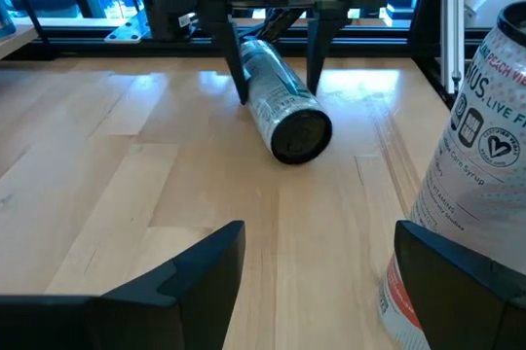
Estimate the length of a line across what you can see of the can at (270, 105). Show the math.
True span ≈ 5.1 cm
Edge pixels: (253, 117), (303, 84)
Apparent span = √((303 - 253)² + (117 - 84)²) = 60 px
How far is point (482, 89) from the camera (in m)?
0.082
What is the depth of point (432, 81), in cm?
39.9
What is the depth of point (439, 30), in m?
0.421
